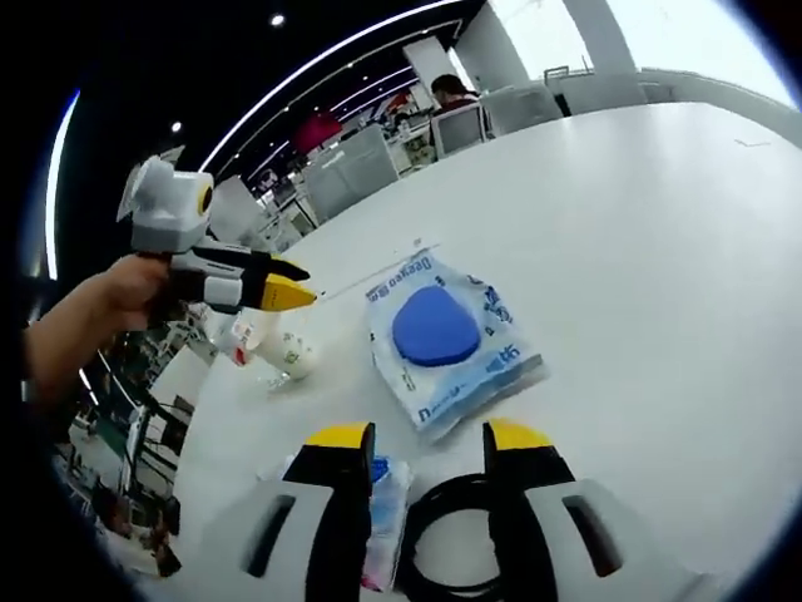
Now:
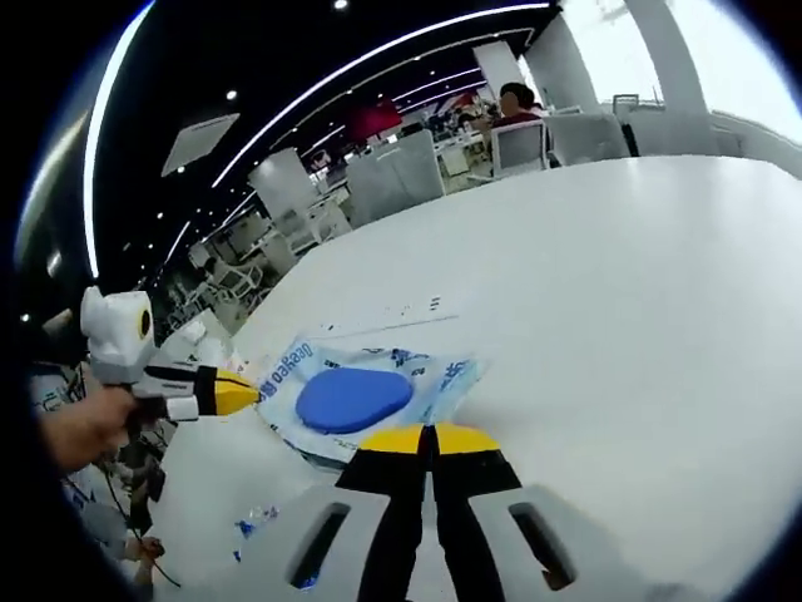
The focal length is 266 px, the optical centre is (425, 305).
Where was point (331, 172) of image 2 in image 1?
[279, 191]
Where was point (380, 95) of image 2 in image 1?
[316, 108]
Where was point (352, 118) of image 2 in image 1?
[295, 133]
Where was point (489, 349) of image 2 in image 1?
[475, 256]
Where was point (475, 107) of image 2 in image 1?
[409, 105]
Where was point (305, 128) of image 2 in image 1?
[246, 153]
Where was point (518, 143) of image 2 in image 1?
[458, 126]
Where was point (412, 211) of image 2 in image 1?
[372, 198]
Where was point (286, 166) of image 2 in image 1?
[232, 195]
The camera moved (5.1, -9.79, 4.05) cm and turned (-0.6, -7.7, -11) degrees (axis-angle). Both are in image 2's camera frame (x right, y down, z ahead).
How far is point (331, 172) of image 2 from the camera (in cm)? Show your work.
Match in image 1: (279, 191)
Lens distortion: too large to triangulate
Estimated depth ~ 348.9 cm
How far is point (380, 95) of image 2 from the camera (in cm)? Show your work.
Match in image 1: (316, 108)
Lens distortion: too large to triangulate
Estimated depth ~ 414.0 cm
